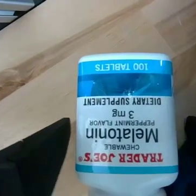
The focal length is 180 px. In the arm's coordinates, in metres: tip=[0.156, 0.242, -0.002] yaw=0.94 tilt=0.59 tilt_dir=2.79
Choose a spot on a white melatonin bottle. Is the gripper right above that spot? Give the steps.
White melatonin bottle: at (127, 109)
Going straight down, the gripper lands at: (132, 127)
Offset right in the picture ≈ 0.000 m
Offset up in the picture ≈ 0.008 m
Picture right, in the arm's axes = (cos(yaw), sin(yaw)) = (cos(0.94), sin(0.94)) = (0.590, 0.808)
Picture up, in the arm's axes = (-sin(yaw), cos(yaw)) = (-0.808, 0.590)
Move = offset right × picture right + offset up × picture up = 0.000 × (0.590, 0.808) + 0.008 × (-0.808, 0.590) = (-0.006, 0.005) m
Target = tip + move = (0.156, 0.242) + (-0.006, 0.005) = (0.150, 0.247) m
Length of the move = √((-0.006)² + 0.005²) = 0.008 m
Lined up (within 0.02 m)? 0.008 < 0.02, so yes
